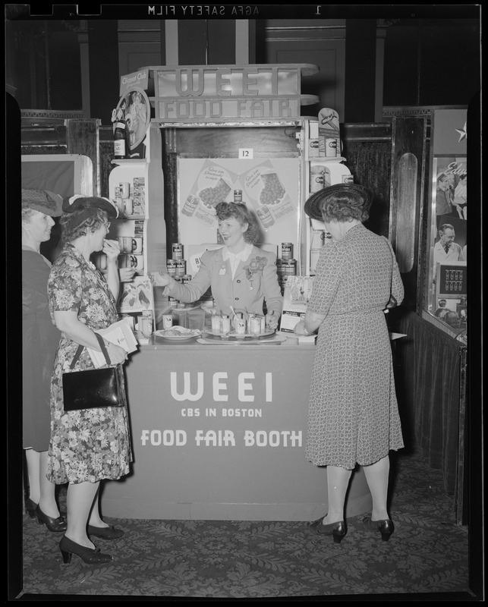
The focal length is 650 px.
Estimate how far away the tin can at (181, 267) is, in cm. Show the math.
Opposite edges: (181, 259), (181, 277)
Real span ≈ 13.1 cm
Apparent span = 277 - 259 = 18 px
Distance = focal length × real span / apparent span = 650 × 13.1 / 18 = 473.1 cm
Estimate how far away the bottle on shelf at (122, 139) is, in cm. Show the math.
Opposite edges: (121, 119), (122, 159)
Real span ≈ 25.5 cm
Apparent span = √((122 - 121)² + (159 - 119)²) = 40 px
Distance = focal length × real span / apparent span = 650 × 25.5 / 40 = 414.4 cm
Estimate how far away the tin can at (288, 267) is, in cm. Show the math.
Opposite edges: (277, 267), (296, 267)
Real span ≈ 13.7 cm
Apparent span = 296 - 277 = 19 px
Distance = focal length × real span / apparent span = 650 × 13.7 / 19 = 468.7 cm
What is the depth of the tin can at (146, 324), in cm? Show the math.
Opposite edges: (145, 310), (145, 338)
Real span ≈ 16.1 cm
Apparent span = 338 - 310 = 28 px
Distance = focal length × real span / apparent span = 650 × 16.1 / 28 = 373.8 cm
